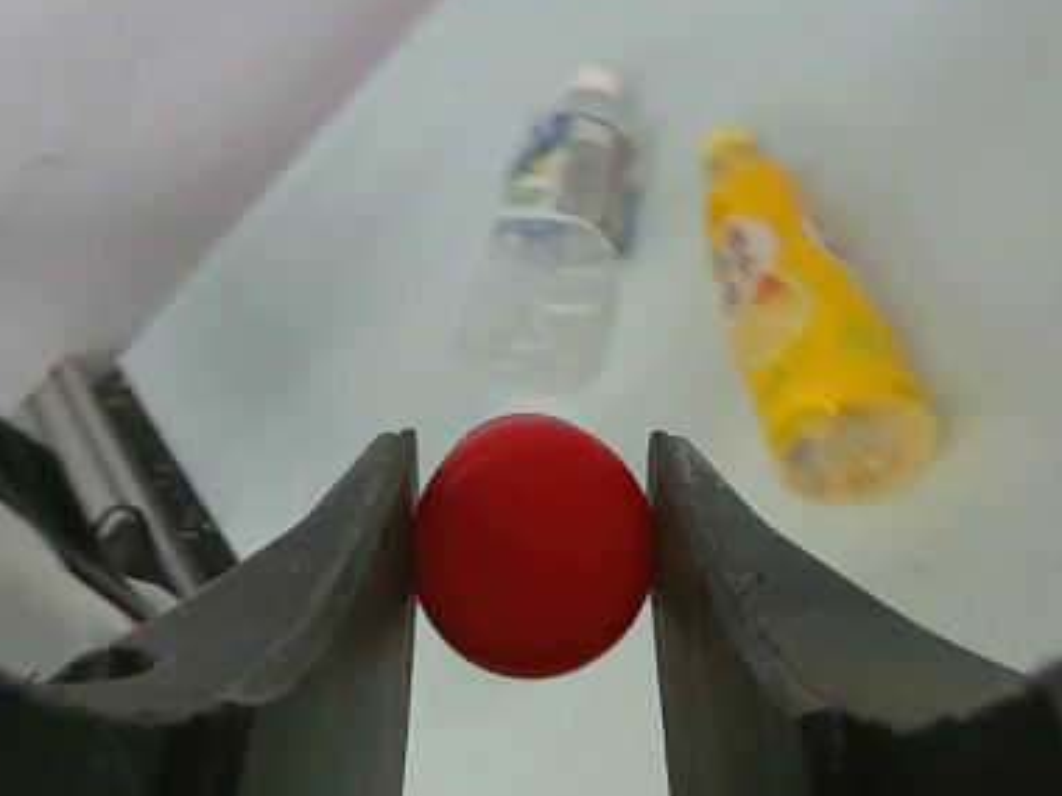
Which has the larger distance to the camera, the red cap at (532, 548) or the yellow bottle at (814, 314)?
Answer:
the yellow bottle
Is the yellow bottle at (814, 314) more than 8 cm wide, edge to edge? Yes or no?
Answer:
no
Taking depth into account, what's the distance between the yellow bottle at (814, 314) and the red cap at (532, 548)? In cm, please.
Answer:
36 cm
